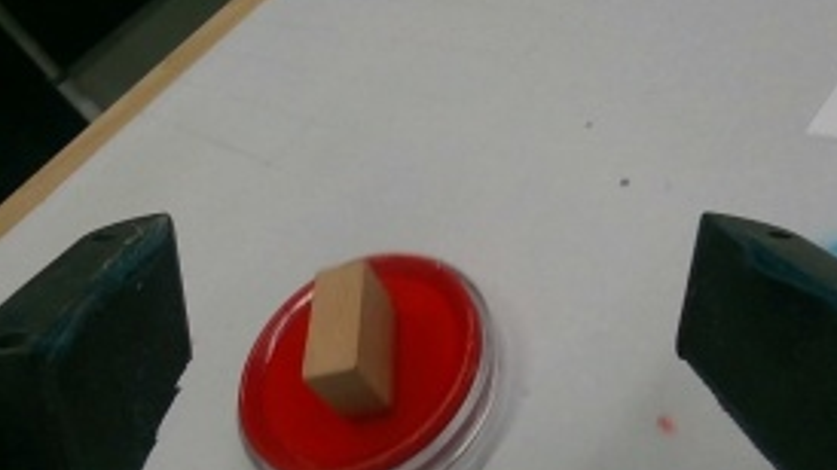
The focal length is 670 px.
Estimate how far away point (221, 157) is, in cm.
33.0
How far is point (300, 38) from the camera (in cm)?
37.5
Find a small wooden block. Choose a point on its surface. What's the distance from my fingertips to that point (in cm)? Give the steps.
Where the fingertips would meet: at (429, 267), depth ~ 10.8 cm
Small wooden block: at (352, 318), depth ~ 16.9 cm
Ahead = object depth - fingertip depth = 16.9 - 10.8 = 6.1 cm
Right of the fingertips ~ -1.7 cm
Down from the fingertips ~ 1.0 cm
Straight-line distance = sqrt(ahead**2 + right**2 + down**2) = sqrt(6.1**2 + (-1.7)**2 + 1.0**2) = 6.4 cm
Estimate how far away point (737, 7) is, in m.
0.24
